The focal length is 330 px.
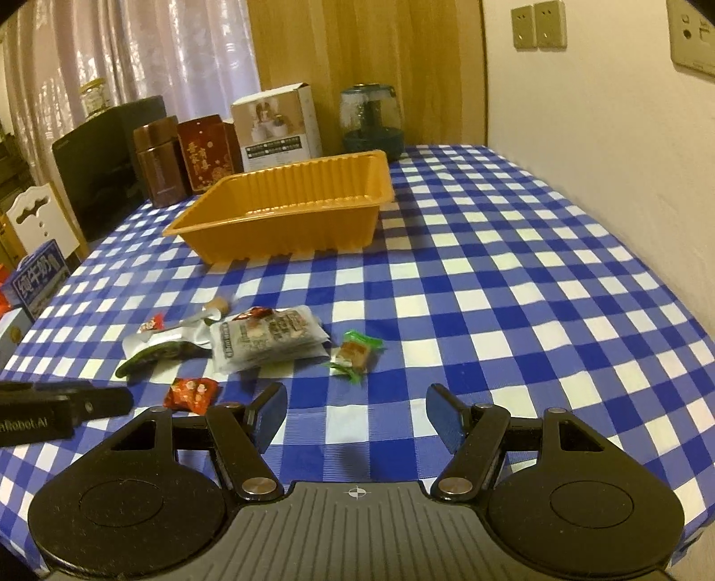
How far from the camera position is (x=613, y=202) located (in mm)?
338

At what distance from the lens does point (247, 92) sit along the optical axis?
49.28 inches

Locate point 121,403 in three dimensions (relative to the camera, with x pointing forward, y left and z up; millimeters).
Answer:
(163, 145, -58)

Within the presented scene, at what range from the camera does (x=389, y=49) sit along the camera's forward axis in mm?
560

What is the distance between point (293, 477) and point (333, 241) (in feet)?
0.856

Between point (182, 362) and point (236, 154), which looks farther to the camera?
point (236, 154)

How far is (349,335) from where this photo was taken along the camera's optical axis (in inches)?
10.03

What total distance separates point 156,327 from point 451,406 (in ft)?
0.941

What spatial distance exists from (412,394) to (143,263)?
17.33 inches

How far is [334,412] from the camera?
0.707ft

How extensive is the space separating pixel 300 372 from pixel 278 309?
84 millimetres

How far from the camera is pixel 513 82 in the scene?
503 mm

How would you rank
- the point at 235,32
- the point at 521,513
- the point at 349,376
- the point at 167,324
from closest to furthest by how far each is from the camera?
the point at 521,513, the point at 349,376, the point at 167,324, the point at 235,32

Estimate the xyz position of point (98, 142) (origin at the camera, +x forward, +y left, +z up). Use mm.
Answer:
(655, 743, 479)

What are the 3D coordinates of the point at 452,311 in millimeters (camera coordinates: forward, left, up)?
(278, -82, -2)

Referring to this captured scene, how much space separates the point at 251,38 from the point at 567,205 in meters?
0.696

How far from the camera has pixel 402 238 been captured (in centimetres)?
38.7

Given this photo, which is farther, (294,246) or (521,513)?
(294,246)

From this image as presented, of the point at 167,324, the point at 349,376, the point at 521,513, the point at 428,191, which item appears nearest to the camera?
the point at 521,513

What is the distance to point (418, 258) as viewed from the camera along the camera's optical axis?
0.350 metres

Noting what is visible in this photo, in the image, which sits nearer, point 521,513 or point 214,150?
point 521,513

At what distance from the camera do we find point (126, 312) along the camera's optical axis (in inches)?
13.36

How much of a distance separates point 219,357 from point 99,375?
0.557 ft
